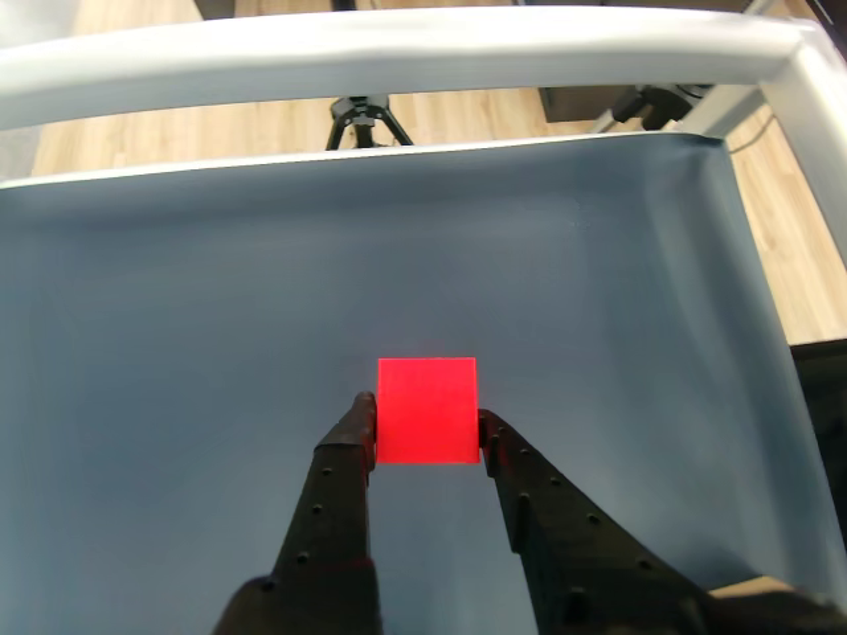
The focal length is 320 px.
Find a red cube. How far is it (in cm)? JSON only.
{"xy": [426, 410], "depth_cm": 11.9}
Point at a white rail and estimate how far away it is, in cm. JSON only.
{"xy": [397, 60], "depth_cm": 17.9}
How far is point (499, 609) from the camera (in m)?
0.195
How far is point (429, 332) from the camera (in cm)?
23.1
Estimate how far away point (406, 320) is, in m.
0.233
